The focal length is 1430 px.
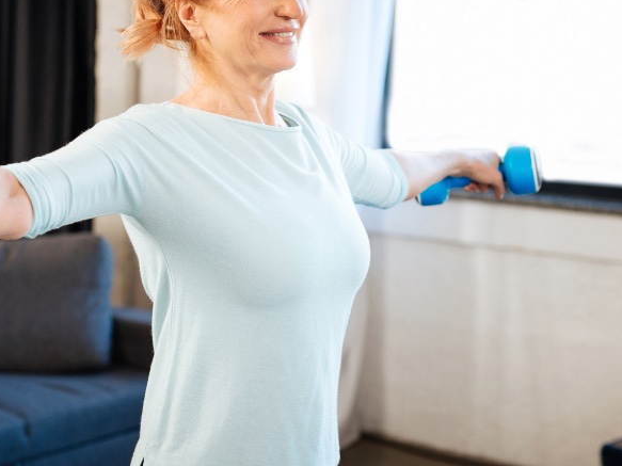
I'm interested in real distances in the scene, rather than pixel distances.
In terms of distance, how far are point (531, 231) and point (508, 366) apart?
17.1 inches

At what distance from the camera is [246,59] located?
1.44 metres

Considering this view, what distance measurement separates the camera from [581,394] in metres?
4.38

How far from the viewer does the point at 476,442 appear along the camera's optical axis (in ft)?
15.1

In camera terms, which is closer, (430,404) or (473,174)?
(473,174)

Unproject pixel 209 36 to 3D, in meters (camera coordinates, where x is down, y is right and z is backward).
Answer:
(-0.20, -0.10, -1.45)

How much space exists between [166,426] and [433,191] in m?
0.49

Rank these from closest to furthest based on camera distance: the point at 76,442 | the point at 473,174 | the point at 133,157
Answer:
the point at 133,157
the point at 473,174
the point at 76,442

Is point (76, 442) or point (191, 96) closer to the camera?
point (191, 96)

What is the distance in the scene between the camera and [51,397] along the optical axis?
145 inches

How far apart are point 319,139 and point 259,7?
0.17m

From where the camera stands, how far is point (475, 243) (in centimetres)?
451

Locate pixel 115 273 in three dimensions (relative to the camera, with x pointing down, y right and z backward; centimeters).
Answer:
(14, -68, -500)

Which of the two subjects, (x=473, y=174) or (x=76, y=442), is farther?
(x=76, y=442)

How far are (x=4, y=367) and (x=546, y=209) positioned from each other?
5.48ft

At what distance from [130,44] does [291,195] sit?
0.77ft

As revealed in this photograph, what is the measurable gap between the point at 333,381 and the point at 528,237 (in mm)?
2964

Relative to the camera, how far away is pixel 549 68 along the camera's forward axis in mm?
4399

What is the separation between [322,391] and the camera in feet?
4.83

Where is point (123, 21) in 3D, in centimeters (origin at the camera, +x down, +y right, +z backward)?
(-71, -63, -476)

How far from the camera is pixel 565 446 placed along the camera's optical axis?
174 inches

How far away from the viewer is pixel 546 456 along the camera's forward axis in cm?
447

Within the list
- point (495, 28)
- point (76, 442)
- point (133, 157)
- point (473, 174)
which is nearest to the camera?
point (133, 157)
